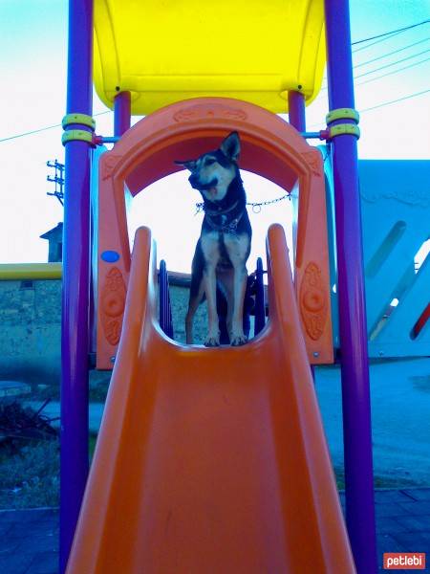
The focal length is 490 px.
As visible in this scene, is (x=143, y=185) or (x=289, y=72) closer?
(x=143, y=185)

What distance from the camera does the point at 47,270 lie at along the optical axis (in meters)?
5.74

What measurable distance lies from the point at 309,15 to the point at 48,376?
309 inches

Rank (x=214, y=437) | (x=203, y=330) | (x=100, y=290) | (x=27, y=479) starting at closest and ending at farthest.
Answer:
1. (x=214, y=437)
2. (x=100, y=290)
3. (x=27, y=479)
4. (x=203, y=330)

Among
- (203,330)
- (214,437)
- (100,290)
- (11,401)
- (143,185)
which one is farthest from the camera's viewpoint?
(203,330)

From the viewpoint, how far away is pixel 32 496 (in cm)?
531

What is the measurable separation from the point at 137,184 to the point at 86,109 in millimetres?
678

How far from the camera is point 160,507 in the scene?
6.70 feet

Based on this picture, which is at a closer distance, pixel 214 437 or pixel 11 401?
pixel 214 437

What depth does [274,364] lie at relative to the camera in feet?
8.73

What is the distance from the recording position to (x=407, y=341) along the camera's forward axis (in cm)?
355

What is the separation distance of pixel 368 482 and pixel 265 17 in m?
3.75

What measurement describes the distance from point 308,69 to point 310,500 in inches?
160

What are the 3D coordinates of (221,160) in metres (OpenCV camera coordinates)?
(0.04, -0.90, 3.51)

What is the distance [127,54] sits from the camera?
178 inches

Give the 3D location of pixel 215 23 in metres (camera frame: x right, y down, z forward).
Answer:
(0.00, -2.28, 4.27)

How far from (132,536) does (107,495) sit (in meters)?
0.24

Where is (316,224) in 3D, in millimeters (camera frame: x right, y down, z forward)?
(685, -421, 3320)

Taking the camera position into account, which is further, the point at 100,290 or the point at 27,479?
the point at 27,479

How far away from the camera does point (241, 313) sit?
345 cm

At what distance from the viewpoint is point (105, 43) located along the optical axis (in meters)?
4.43

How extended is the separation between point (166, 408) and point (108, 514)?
28.5 inches

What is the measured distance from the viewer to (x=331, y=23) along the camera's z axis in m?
3.44
